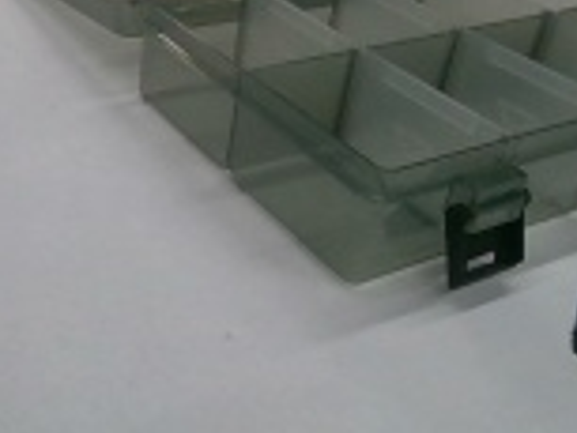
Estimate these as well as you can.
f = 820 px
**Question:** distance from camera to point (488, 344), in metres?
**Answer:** Around 0.25 m

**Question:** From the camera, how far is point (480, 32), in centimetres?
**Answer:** Around 32 cm

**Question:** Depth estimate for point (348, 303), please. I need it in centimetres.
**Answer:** Around 25 cm

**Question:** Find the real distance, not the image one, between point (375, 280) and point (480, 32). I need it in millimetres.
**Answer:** Around 117 mm

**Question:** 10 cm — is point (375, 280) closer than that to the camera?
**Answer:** No

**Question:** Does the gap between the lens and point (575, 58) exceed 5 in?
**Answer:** Yes

